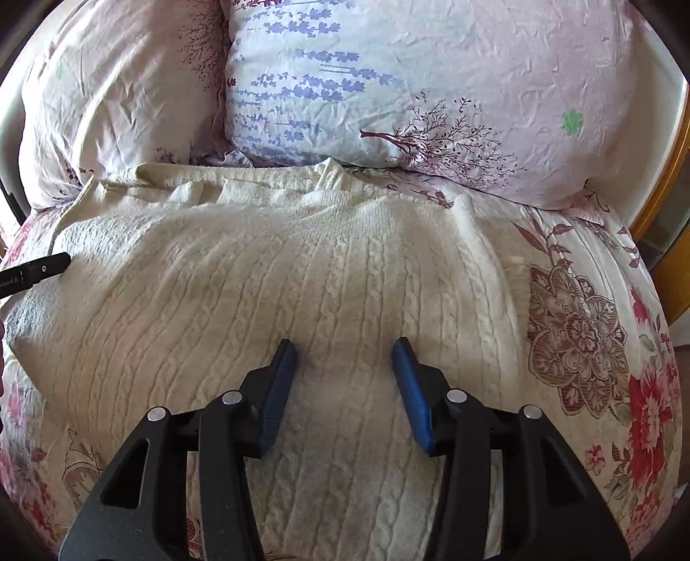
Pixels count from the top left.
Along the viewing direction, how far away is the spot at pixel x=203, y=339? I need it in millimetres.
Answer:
Approximately 104 millimetres.
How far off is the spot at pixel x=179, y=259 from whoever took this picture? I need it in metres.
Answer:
Approximately 0.130 metres.
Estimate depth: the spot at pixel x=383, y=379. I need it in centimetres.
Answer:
Approximately 10.0 centimetres.
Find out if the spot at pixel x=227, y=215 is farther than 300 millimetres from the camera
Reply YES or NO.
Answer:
NO.
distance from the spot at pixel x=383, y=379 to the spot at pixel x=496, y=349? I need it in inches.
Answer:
Approximately 2.1 inches.
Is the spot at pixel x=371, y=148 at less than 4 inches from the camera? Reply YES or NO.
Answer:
NO.
